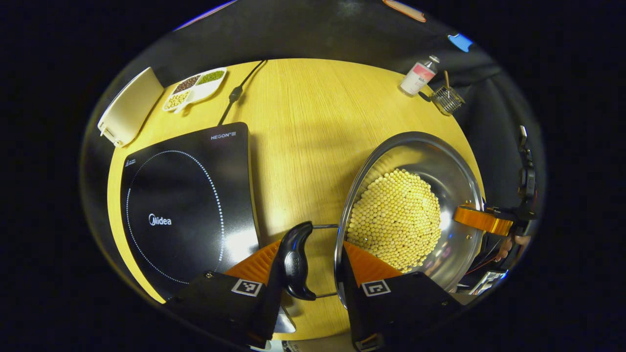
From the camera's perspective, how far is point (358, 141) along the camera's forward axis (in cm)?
24.1

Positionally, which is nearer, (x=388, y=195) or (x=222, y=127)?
(x=222, y=127)

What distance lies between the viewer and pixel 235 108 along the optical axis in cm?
22.7

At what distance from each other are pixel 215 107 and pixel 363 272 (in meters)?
0.340

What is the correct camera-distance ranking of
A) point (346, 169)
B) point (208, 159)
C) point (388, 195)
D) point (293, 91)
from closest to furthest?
point (208, 159)
point (388, 195)
point (346, 169)
point (293, 91)

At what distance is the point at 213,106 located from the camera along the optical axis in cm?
22.1

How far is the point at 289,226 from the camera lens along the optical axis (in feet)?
0.610

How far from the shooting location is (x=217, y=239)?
126 millimetres

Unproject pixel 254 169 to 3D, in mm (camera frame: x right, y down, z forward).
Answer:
(-80, -16, 202)

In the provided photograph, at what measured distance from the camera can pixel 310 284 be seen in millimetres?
164

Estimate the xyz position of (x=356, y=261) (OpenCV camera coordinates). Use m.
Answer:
(0.032, 0.070, 0.099)

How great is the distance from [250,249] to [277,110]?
0.235m

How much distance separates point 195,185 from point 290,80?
289 mm

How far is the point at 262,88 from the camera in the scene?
0.249 metres

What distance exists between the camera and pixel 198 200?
13.4 centimetres

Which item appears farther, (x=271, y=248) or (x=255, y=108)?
(x=255, y=108)

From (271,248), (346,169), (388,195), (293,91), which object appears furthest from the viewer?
(293,91)

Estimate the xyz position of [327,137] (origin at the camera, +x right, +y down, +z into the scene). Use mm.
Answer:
(23, -74, 234)

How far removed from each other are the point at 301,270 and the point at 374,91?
40.3cm

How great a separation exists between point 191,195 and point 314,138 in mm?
190

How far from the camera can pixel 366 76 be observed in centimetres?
31.6

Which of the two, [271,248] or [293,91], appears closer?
[271,248]

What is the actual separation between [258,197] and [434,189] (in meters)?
0.263
